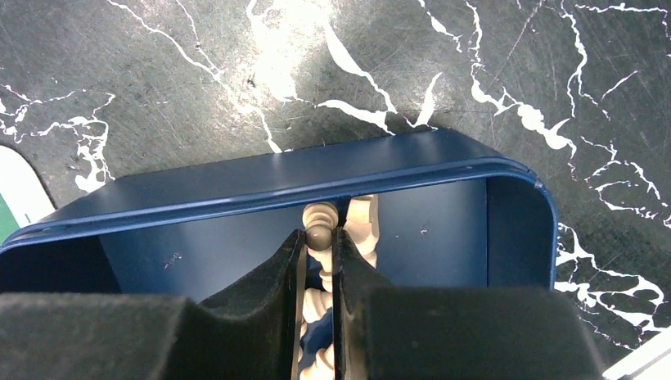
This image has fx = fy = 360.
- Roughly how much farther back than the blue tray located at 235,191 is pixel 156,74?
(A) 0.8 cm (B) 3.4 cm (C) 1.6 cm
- (B) 3.4 cm
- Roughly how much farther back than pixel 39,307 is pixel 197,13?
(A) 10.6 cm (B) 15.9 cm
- (A) 10.6 cm
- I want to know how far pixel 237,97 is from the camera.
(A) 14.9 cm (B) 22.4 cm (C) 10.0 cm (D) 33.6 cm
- (A) 14.9 cm
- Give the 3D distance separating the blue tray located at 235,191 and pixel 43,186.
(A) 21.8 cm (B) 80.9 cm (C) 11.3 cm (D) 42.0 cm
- (C) 11.3 cm
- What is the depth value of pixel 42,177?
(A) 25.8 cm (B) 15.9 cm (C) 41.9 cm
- (B) 15.9 cm
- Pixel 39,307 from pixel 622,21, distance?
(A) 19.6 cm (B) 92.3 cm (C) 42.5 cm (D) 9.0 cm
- (A) 19.6 cm
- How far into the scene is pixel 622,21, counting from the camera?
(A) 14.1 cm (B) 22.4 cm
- (A) 14.1 cm
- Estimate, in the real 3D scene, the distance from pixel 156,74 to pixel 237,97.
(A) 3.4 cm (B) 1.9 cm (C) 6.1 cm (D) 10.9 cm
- (A) 3.4 cm
